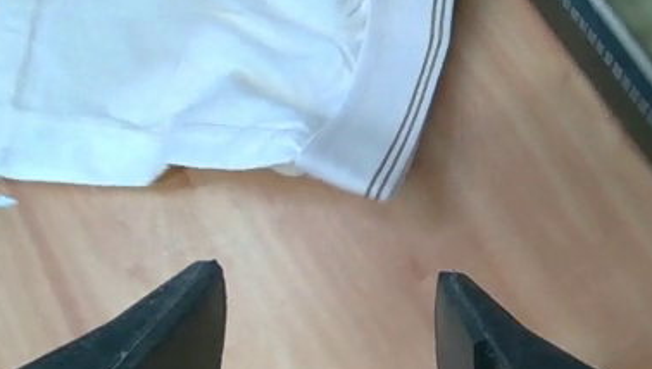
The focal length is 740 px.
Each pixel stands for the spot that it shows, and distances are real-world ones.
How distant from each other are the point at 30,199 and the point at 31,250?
24mm

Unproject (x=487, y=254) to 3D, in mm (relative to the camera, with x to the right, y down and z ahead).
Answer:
(62, 27, 280)

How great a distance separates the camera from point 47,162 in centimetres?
33.6

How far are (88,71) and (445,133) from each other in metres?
0.165

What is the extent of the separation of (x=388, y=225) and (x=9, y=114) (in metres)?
0.186

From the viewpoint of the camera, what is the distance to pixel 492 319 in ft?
0.363

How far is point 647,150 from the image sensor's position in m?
0.262

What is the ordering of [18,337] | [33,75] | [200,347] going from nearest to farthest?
1. [200,347]
2. [18,337]
3. [33,75]

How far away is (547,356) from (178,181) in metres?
0.244

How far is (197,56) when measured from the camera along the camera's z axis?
1.072 feet

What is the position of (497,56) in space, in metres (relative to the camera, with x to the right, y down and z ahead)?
(0.069, -0.051, 0.293)

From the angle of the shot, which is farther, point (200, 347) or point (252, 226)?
point (252, 226)

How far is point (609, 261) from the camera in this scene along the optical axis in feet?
0.879

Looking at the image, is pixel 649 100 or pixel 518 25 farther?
pixel 518 25

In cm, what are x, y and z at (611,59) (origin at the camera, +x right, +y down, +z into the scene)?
(9.3, -4.0, 23.6)

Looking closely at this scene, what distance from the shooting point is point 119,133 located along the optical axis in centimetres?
33.0

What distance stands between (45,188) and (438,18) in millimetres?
189

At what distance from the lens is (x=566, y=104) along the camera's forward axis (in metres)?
0.282

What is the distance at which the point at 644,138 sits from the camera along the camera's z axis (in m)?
0.255

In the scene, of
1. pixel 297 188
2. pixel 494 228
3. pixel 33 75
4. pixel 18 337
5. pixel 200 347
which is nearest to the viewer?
pixel 200 347

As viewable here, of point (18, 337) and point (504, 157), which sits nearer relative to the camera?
point (504, 157)

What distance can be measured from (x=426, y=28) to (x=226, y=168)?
0.096 metres

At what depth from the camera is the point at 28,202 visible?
337 mm
